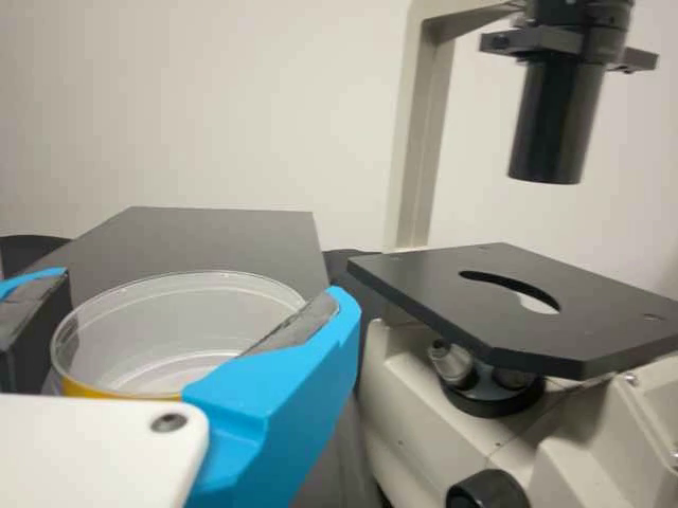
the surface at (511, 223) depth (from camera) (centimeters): 110.3
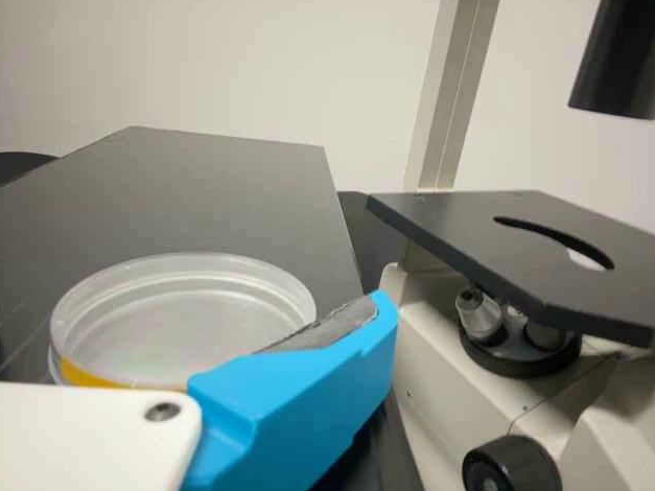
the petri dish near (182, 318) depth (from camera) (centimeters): 19.0
